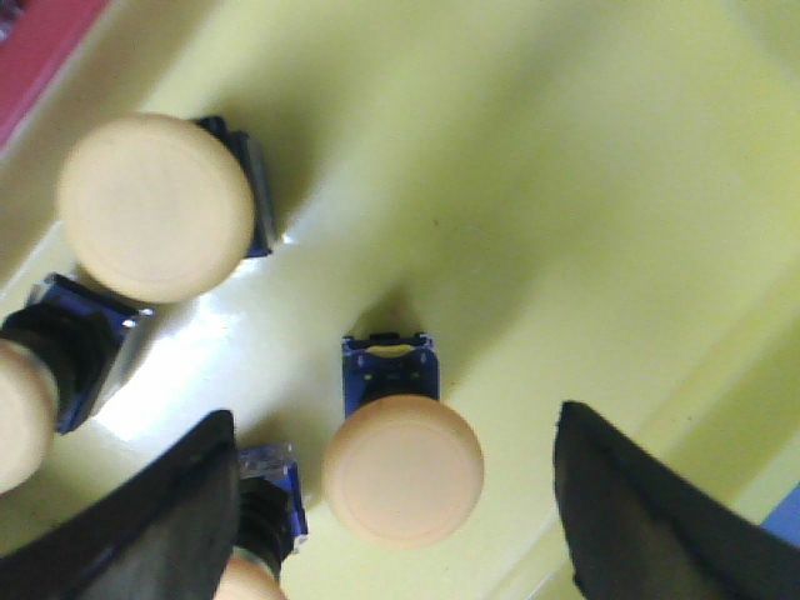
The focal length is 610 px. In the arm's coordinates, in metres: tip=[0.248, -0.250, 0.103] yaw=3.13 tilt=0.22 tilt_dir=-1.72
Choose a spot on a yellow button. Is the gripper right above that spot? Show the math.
Yellow button: pixel (404, 461)
Going straight down, the gripper lands at: (406, 405)
Error right in the image ≈ -0.002 m
Error up in the image ≈ -0.013 m
Image right, in the arm's axes = (cos(yaw), sin(yaw)) = (cos(3.13), sin(3.13)) = (-1.000, 0.012)
Image up, in the arm's axes = (-sin(yaw), cos(yaw)) = (-0.012, -1.000)
Move = error right × image right + error up × image up = -0.002 × (-1.000, 0.012) + (-0.013) × (-0.012, -1.000) = (0.002, 0.013) m
Goal = tip + move = (0.248, -0.250) + (0.002, 0.013) = (0.250, -0.237) m
Distance to move = √(0.002² + 0.013²) = 0.013 m
Lined up (within 0.02 m)? 0.013 < 0.02, so yes
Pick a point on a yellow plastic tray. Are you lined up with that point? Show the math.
Yellow plastic tray: pixel (554, 186)
Going straight down, the gripper lands at: (406, 405)
Error right in the image ≈ 0.052 m
Error up in the image ≈ 0.051 m
Image right, in the arm's axes = (cos(yaw), sin(yaw)) = (cos(3.13), sin(3.13)) = (-1.000, 0.012)
Image up, in the arm's axes = (-sin(yaw), cos(yaw)) = (-0.012, -1.000)
Move = error right × image right + error up × image up = 0.052 × (-1.000, 0.012) + 0.051 × (-0.012, -1.000) = (-0.053, -0.050) m
Goal = tip + move = (0.248, -0.250) + (-0.053, -0.050) = (0.195, -0.300) m
Distance to move = √((-0.053)² + (-0.050)²) = 0.073 m
Lined up (within 0.02 m)? 0.073 ≥ 0.02, so no
